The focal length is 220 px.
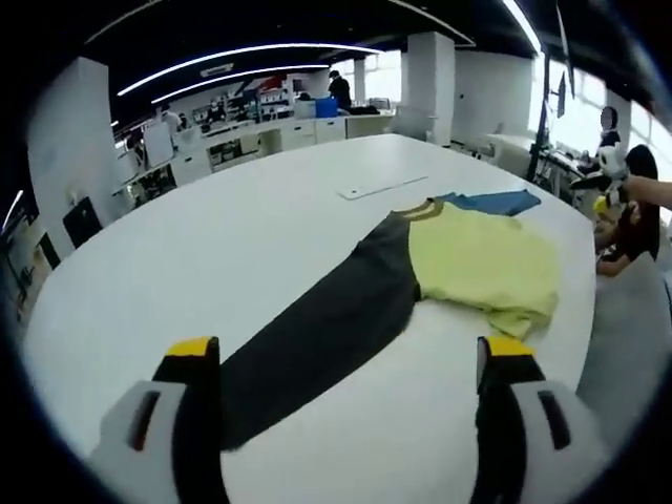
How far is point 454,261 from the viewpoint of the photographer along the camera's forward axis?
313mm

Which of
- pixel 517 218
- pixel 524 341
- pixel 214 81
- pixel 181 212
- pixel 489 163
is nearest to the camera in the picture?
pixel 524 341

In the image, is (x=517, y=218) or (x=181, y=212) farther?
(x=181, y=212)

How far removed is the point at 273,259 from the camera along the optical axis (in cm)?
35.2

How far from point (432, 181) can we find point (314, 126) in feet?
6.687

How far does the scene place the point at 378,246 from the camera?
348 mm

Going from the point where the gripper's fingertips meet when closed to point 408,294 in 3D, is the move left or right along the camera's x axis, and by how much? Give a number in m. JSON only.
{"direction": "right", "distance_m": 0.083}

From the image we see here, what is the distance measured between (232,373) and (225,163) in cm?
469.3

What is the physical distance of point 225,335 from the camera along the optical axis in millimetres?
236

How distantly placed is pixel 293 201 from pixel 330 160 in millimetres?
338

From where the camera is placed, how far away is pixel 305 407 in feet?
0.560

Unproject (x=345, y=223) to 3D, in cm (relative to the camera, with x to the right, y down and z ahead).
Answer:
(0.1, -4.6, 43.1)

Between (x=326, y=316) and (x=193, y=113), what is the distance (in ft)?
21.052

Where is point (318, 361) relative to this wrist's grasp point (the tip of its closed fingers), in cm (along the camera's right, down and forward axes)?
(-2.6, 7.1, 8.7)

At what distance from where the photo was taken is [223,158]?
3.805 meters

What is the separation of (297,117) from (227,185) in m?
2.445

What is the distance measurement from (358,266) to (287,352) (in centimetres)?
16.1

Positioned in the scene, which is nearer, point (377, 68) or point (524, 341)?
point (524, 341)

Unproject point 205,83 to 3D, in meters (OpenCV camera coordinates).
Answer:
(-3.622, -4.217, 3.649)

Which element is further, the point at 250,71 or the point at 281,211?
the point at 250,71

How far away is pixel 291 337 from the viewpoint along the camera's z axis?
23.5cm

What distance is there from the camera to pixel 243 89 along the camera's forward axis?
14.285 ft

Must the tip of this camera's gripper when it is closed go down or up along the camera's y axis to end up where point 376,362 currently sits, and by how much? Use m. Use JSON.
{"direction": "down", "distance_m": 0.072}

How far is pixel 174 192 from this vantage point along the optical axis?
2.332 feet

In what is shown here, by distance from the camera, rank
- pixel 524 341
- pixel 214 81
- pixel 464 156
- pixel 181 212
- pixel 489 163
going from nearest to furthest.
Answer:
1. pixel 524 341
2. pixel 181 212
3. pixel 464 156
4. pixel 489 163
5. pixel 214 81

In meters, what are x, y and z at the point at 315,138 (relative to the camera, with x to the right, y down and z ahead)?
(-0.335, -1.215, 2.254)

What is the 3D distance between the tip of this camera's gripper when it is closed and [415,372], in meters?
0.132
